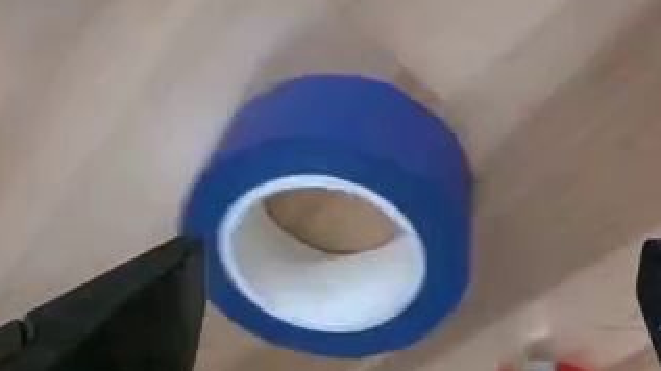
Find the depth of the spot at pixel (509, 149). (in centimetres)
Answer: 15.3 cm.
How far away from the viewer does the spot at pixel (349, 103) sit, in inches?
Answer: 5.4 in.
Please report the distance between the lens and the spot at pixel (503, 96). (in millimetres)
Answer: 146 mm.
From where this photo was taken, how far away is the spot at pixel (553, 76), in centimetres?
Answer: 14.0 cm.
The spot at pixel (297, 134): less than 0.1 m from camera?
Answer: No.
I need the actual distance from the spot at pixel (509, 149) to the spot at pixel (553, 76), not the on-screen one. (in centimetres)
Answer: 2.0 cm.
